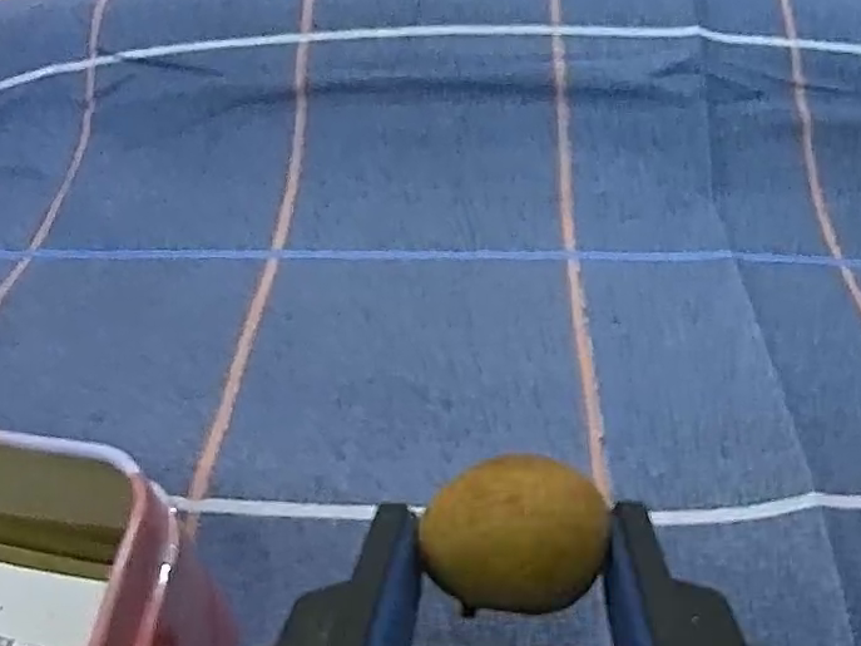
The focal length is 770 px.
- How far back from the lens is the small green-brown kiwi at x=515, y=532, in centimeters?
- About 10.6 centimeters from the camera.
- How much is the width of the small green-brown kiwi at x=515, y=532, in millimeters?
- Roughly 28 millimeters.
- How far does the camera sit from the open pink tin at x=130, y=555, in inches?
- Maybe 4.0 inches.
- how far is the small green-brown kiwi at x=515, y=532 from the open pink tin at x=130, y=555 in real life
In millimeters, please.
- Close to 57 millimeters.
